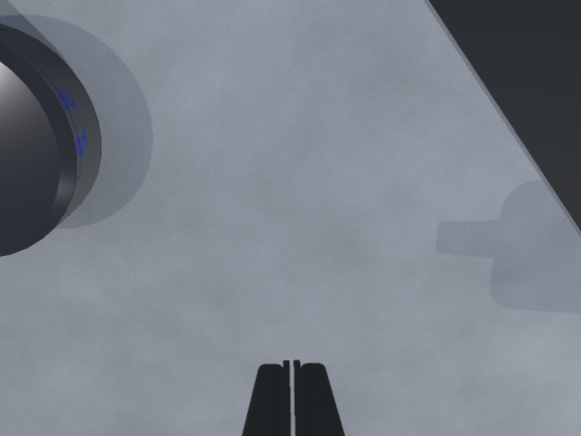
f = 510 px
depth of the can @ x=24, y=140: 17.5 cm
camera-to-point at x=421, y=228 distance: 22.5 cm
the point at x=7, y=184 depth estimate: 18.1 cm
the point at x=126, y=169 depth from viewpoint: 21.5 cm
